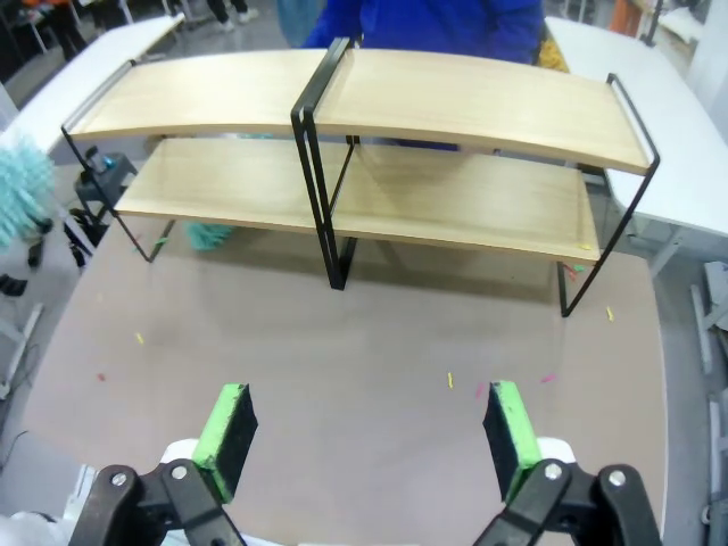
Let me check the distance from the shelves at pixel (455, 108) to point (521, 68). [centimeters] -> 16 centimeters
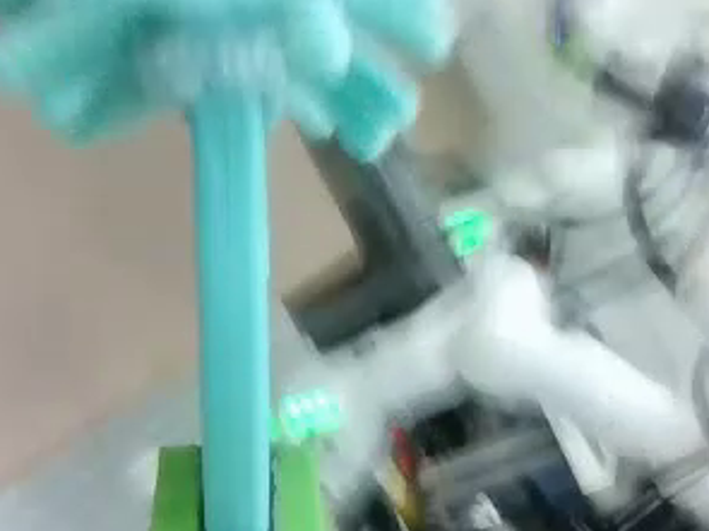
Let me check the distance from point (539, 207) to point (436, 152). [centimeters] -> 32 centimeters
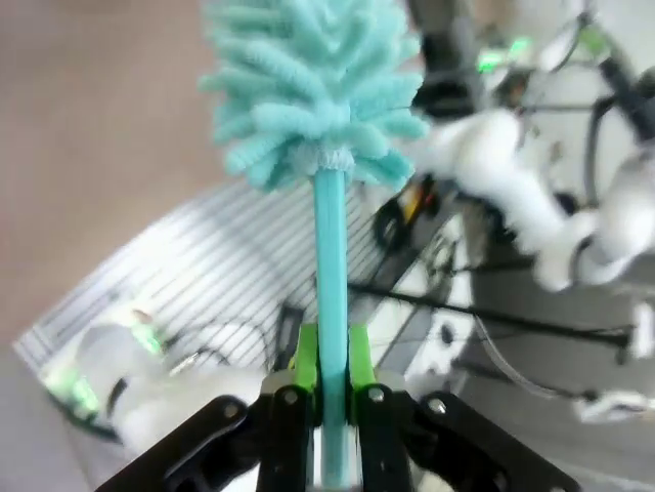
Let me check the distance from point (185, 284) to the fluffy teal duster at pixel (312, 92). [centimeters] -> 62 centimeters
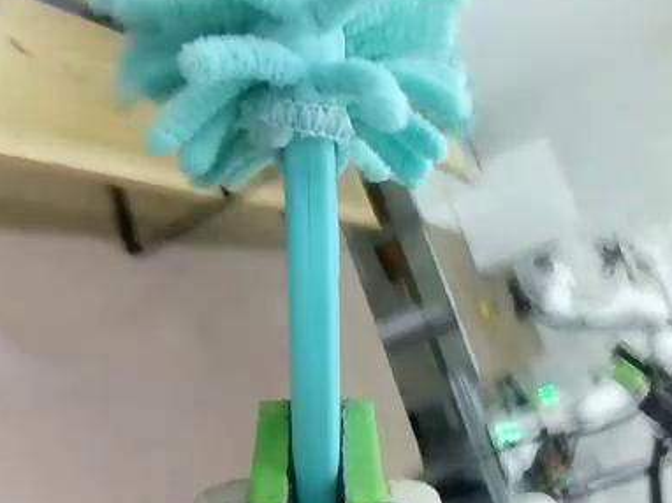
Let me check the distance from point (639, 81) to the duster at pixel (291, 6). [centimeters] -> 364 centimeters
